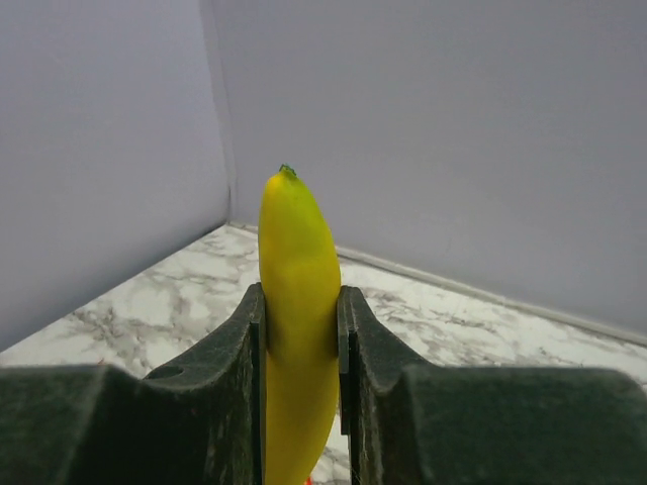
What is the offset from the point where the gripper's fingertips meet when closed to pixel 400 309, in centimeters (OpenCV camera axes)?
(12.7, 8.6, 48.6)

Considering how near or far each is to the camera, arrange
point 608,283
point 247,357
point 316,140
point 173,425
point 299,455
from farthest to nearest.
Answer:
point 316,140
point 608,283
point 299,455
point 247,357
point 173,425

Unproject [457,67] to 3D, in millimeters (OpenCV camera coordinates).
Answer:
(194, -260, 580)

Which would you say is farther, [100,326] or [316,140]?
[316,140]

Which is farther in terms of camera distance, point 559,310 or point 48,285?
point 559,310

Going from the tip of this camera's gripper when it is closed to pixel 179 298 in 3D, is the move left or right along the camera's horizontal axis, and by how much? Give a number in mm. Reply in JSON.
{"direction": "left", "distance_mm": 226}

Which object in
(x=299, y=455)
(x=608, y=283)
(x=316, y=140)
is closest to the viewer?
(x=299, y=455)

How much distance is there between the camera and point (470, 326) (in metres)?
0.60

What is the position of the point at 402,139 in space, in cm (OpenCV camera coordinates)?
(12.9, -17.4, 66.3)

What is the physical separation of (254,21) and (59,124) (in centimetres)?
36.7

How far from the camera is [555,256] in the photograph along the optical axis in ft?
2.05

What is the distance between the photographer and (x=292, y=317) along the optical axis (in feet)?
0.42

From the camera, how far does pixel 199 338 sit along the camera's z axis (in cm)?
55.6

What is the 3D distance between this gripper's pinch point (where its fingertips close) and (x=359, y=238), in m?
0.64

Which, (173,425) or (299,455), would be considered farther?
(299,455)

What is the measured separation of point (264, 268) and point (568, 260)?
631mm

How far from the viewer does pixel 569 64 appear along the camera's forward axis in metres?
0.52

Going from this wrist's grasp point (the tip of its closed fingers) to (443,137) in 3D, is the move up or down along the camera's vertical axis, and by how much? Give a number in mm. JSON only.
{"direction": "up", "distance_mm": 188}

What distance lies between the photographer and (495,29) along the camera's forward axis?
0.54 meters

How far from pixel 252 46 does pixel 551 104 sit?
507mm

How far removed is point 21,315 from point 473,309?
2.230 ft

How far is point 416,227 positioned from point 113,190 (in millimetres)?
516

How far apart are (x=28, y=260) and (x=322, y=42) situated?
1.825 feet

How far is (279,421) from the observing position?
0.14 meters

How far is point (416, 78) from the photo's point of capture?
61.3cm

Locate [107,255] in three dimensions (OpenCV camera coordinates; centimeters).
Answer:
(-36.6, 1.8, 66.5)

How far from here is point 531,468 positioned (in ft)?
0.10
